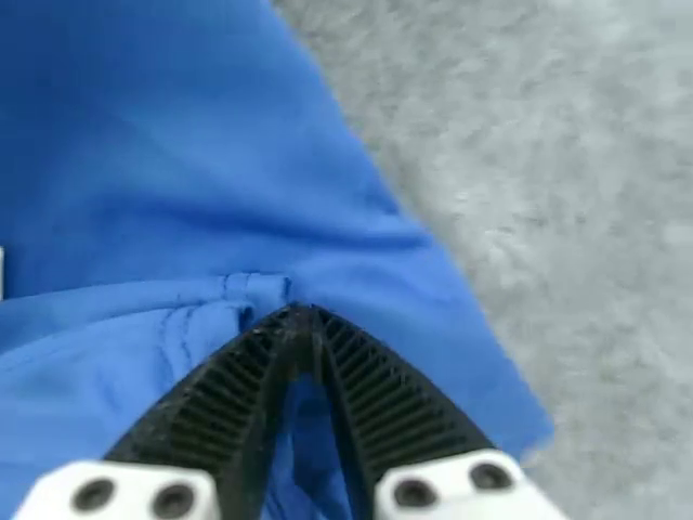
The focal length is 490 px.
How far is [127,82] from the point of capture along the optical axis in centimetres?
12.1

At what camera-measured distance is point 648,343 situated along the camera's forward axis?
6.77 inches

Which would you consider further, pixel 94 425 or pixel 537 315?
pixel 537 315

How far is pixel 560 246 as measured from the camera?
157mm

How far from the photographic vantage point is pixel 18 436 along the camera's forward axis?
136mm

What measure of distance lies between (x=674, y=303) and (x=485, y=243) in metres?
0.07

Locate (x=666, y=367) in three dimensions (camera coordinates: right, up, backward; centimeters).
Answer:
(11.7, -4.1, -17.6)

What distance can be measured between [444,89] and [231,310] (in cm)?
8.5

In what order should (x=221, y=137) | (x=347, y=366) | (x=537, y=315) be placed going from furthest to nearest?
(x=537, y=315) → (x=221, y=137) → (x=347, y=366)

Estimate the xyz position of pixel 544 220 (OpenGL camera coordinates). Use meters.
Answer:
(0.063, 0.010, -0.153)

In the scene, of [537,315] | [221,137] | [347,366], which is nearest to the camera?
[347,366]

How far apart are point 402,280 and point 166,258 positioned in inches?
2.60

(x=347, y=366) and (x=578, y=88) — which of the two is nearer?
(x=347, y=366)

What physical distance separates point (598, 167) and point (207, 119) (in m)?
0.12

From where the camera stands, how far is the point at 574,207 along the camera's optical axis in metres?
0.15

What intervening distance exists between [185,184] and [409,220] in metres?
0.06

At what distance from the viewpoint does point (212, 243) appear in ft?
0.45

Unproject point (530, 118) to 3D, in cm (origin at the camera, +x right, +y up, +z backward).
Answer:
(5.5, 3.9, -14.3)

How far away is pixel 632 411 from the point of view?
18.1 cm

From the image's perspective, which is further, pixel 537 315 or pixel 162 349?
pixel 537 315

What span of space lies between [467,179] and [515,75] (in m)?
0.03

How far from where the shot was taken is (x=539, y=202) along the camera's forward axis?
0.15m

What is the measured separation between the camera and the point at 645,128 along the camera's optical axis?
148 millimetres
